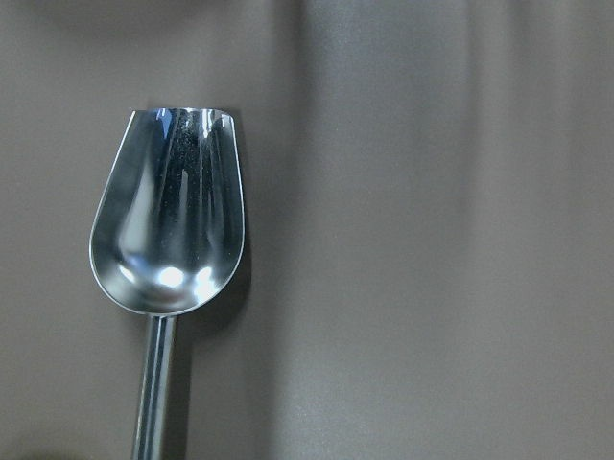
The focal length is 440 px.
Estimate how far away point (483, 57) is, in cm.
31.6
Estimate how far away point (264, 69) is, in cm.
32.0
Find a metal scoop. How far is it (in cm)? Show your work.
Position in the image: (169, 229)
Edges: (90, 256), (212, 297)
Span in pixels = √((212 - 90)² + (297 - 256)²) = 129 px
True span ≈ 8.0 cm
Distance from the camera = focal length × true span / span in pixels = 440 × 8.0 / 129 = 27.3 cm
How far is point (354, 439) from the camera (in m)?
0.31
